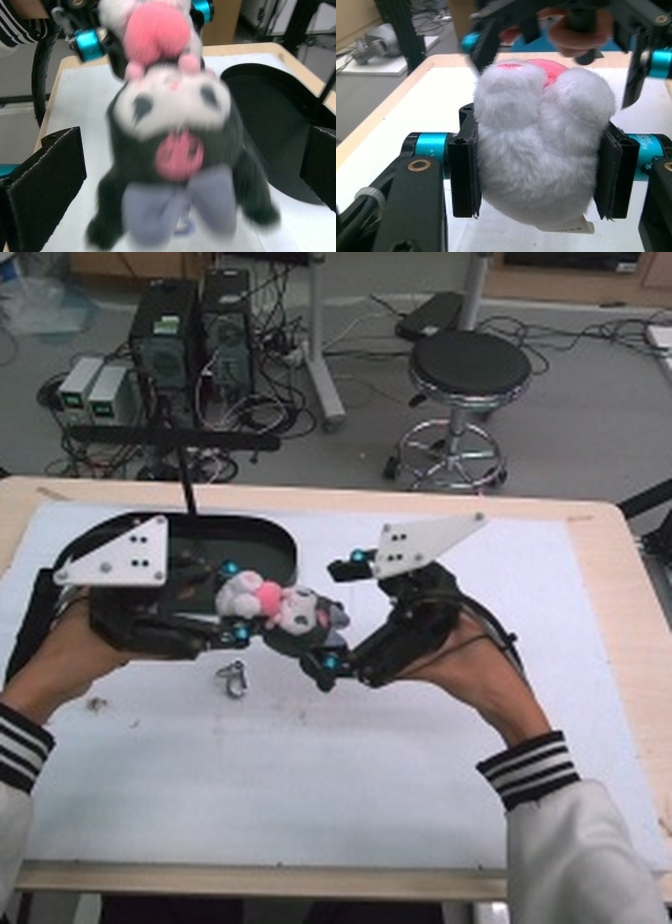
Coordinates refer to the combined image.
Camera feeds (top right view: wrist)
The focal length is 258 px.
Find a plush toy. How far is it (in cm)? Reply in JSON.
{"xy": [543, 148], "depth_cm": 7.9}
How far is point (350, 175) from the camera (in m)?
0.384
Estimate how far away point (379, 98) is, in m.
1.826
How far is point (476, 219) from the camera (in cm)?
30.0
